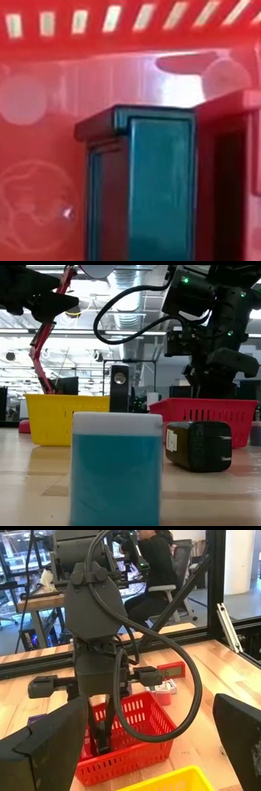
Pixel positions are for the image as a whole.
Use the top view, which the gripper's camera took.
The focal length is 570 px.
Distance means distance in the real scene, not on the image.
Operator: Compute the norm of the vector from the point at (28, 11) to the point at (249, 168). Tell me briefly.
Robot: 2.1 in or so.
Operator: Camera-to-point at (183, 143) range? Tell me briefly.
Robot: 4.0 in or so.
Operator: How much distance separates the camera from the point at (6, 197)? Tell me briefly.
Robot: That's 5.2 in.
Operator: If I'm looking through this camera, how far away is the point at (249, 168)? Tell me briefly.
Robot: Roughly 4.3 in from the viewpoint.
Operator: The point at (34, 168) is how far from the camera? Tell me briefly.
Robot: 5.2 in.
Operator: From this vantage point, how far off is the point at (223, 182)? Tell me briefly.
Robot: Looks like 4.6 in.
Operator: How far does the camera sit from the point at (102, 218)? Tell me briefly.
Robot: Roughly 4.7 in from the viewpoint.
